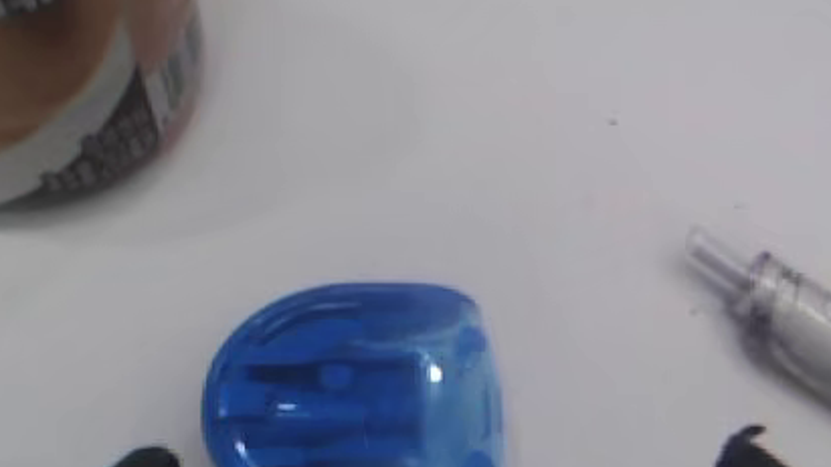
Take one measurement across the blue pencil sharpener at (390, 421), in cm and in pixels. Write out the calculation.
Physical size ~ 4.0 cm
Endpoints: (203, 421), (502, 421)
Size in pixels = 502 - 203 = 299 px
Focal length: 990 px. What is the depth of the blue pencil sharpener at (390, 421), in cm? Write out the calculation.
Depth = focal length * physical size / size in pixels = 990 * 4.0 / 299 = 13.2 cm
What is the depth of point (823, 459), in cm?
15.3
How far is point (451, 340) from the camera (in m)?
0.14
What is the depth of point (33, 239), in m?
0.16
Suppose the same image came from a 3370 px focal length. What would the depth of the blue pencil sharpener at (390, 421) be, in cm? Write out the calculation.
Depth = focal length * physical size / size in pixels = 3370 * 4.0 / 299 = 45.1 cm
